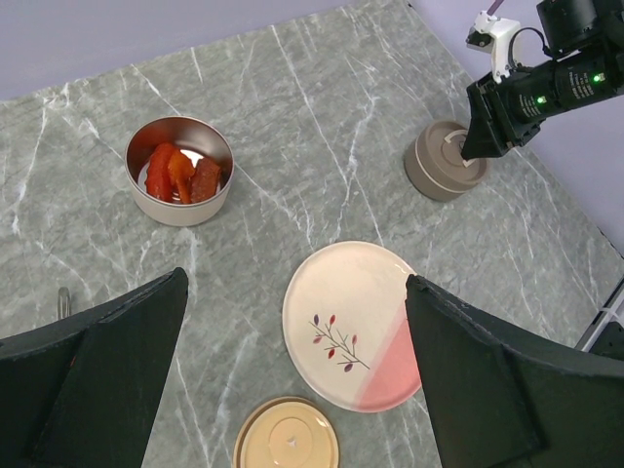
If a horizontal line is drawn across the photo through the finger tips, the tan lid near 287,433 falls below it.
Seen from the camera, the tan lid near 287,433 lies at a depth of 16 inches.
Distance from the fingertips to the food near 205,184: 13 inches.
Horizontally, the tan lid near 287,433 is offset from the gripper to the left.
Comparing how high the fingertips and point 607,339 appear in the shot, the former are higher.
